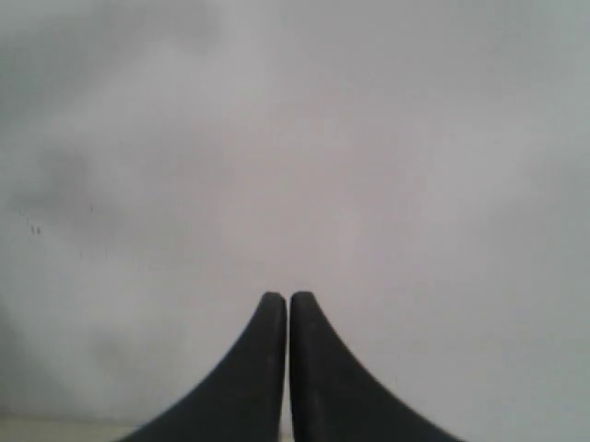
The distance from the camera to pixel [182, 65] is 0.548 m.
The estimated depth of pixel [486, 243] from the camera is 0.538 m.
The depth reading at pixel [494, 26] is 0.489 m.
